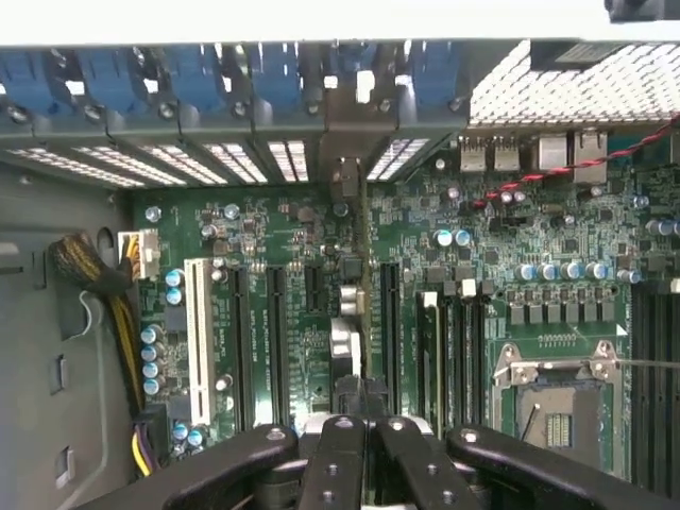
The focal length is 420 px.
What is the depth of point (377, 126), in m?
0.120
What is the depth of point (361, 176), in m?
0.189
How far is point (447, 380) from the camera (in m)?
0.229
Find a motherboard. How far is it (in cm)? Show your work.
Pixel: (485, 307)
Opposite edges: (142, 332), (631, 311)
Size in the image = sqrt((631 - 142)^2 + (332 - 311)^2) = 489 px
Physical size: about 27.0 cm
Distance = focal length * physical size / size in the image = 420 * 27.0 / 489 = 23.2 cm
